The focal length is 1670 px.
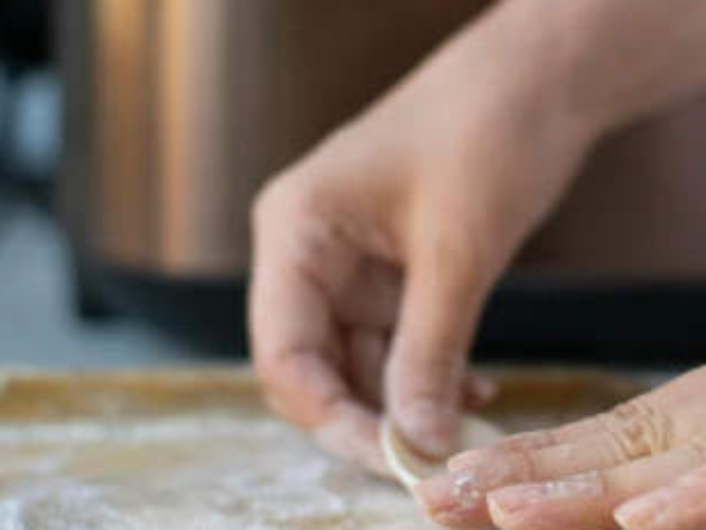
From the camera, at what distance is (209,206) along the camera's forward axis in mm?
1328

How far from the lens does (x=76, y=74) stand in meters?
1.45

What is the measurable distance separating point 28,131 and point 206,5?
801 millimetres

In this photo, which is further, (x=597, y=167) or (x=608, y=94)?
(x=597, y=167)

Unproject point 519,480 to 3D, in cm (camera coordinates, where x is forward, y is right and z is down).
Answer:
(65, 7, 8)

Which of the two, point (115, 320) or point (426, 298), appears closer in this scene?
point (426, 298)

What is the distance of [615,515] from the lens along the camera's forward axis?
616mm

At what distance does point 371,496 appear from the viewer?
2.64 feet

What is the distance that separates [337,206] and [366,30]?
1.39 feet

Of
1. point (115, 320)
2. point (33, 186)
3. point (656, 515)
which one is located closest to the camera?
point (656, 515)

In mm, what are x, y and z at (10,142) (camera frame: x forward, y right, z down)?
(2066, -413, -147)

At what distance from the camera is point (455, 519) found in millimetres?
653

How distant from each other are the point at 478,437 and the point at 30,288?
1028 millimetres

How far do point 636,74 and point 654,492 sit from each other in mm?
383

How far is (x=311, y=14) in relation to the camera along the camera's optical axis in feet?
4.22

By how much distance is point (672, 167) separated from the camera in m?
1.35

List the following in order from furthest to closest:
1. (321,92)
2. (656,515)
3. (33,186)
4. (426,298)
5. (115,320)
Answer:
(33,186), (115,320), (321,92), (426,298), (656,515)

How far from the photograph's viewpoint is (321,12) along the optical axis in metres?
1.29

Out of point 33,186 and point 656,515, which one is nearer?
point 656,515

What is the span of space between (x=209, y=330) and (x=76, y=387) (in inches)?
18.3

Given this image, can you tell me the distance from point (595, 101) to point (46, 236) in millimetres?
1265

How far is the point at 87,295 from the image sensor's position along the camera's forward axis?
1.58 m

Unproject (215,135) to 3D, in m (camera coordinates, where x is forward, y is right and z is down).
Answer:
(1.31, -0.11, -0.10)
